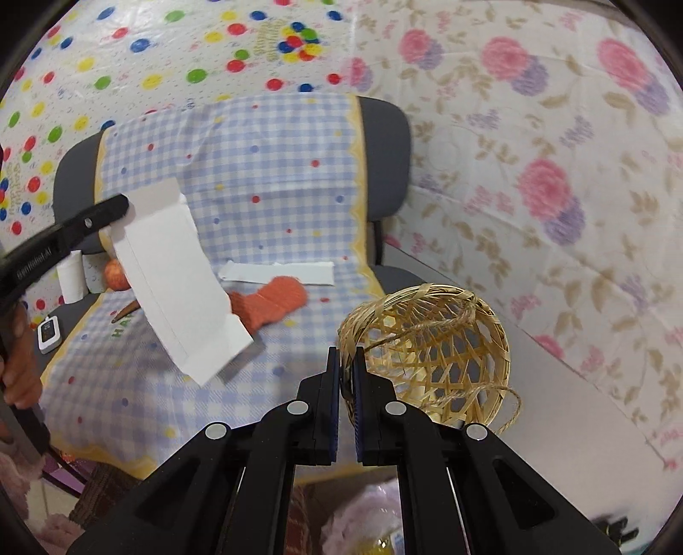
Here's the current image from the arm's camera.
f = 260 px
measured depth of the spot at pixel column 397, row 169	19.0 in
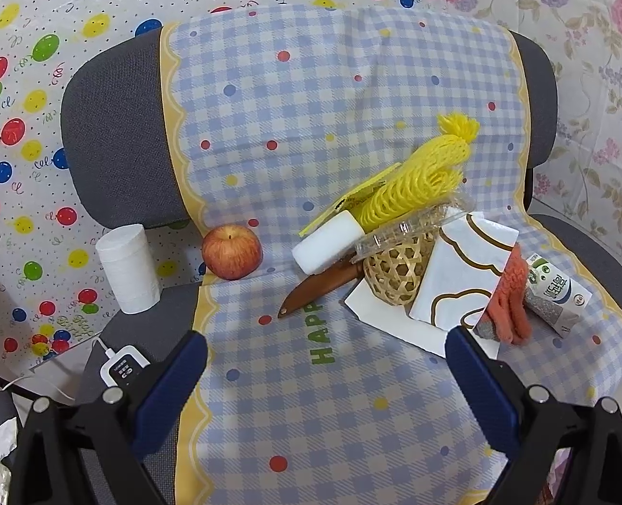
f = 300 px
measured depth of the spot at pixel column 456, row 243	9.0 in
